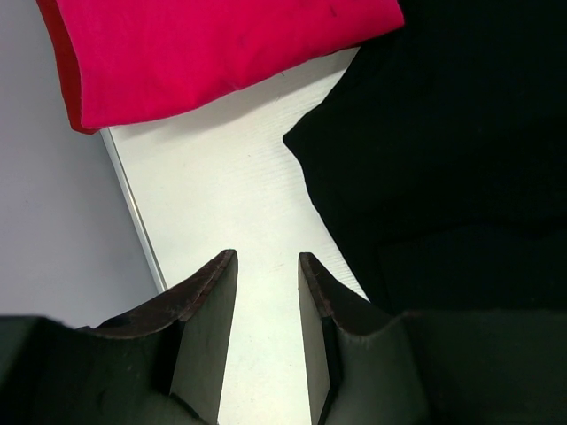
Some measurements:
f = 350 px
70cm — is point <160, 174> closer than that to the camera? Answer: Yes
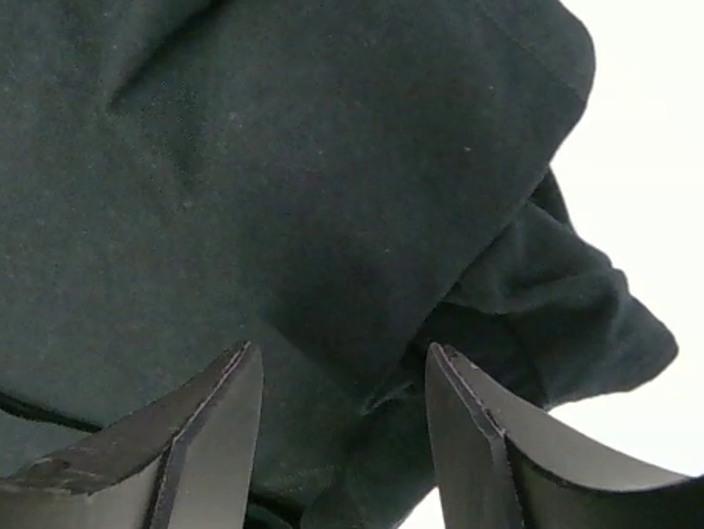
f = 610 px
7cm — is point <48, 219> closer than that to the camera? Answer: No
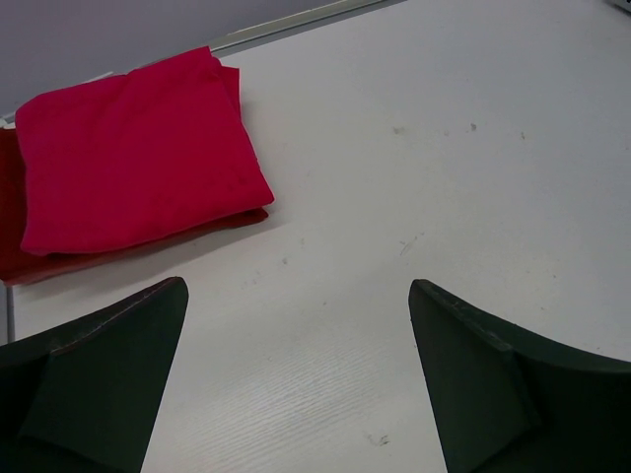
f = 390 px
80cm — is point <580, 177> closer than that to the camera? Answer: Yes
